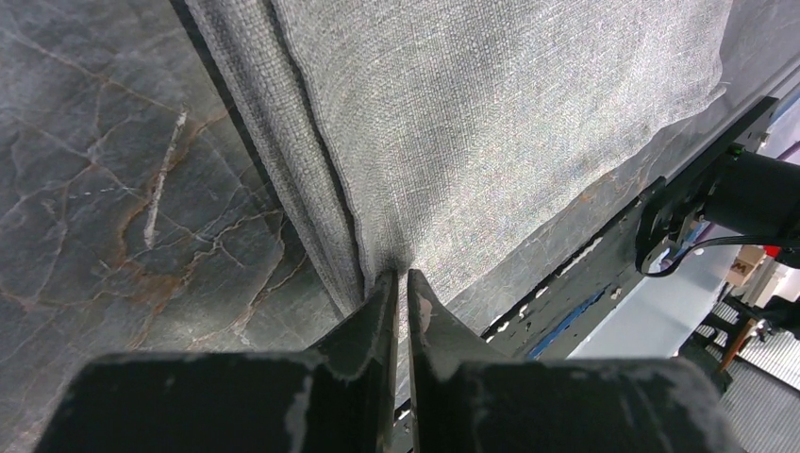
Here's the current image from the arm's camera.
How far to go forward till I'm level with the cloth at (440, 113) (mm)? Number only.
30
Which way should I jog the tool to line it up with the cloth at (440, 113), left or right?
right
